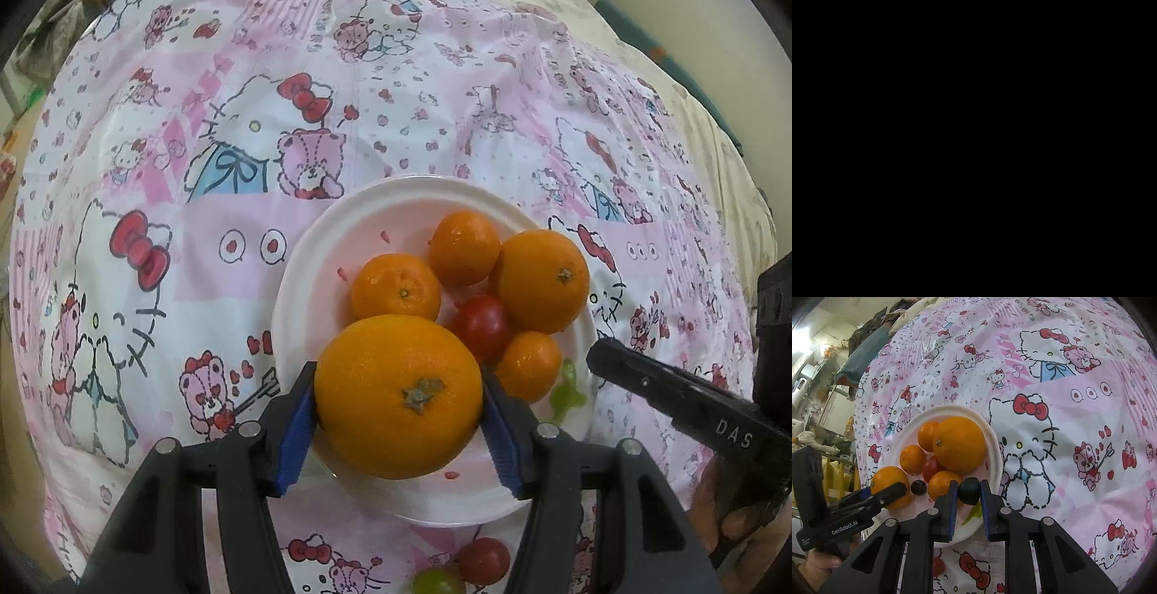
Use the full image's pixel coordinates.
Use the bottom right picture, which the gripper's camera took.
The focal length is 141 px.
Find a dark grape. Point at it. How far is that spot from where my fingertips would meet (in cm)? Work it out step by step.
Where the fingertips would meet: pixel (970, 488), depth ≈ 12.9 cm
Dark grape: pixel (968, 490), depth ≈ 11.1 cm
Ahead = object depth − fingertip depth = 11.1 − 12.9 = -1.8 cm
Right of the fingertips ≈ -0.2 cm
Down from the fingertips ≈ -0.3 cm
Distance = √(ahead² + right² + down²) = √((-1.8)² + (-0.2)² + (-0.3)²) = 1.8 cm
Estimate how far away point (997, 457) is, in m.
0.140
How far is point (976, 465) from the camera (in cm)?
15.4
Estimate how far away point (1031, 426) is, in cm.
13.7
